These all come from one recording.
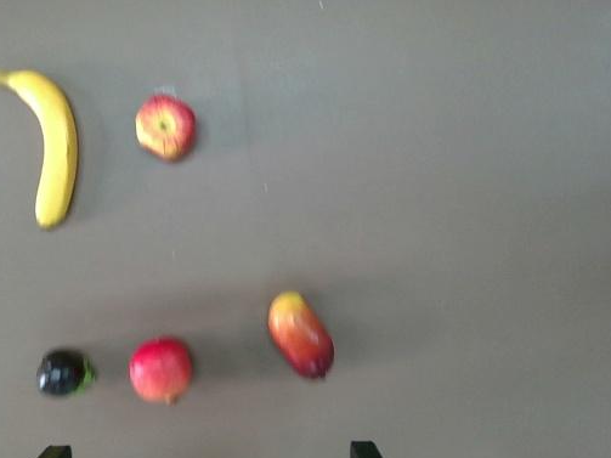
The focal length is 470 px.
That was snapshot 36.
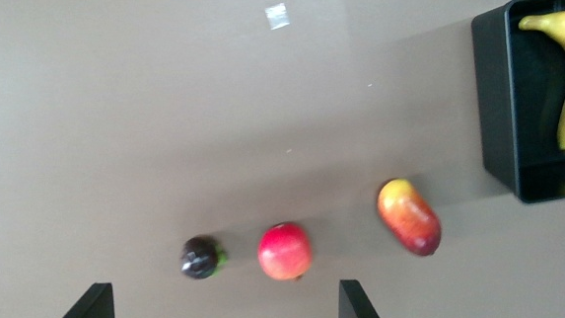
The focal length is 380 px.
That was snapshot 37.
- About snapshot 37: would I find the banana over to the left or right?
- Right.
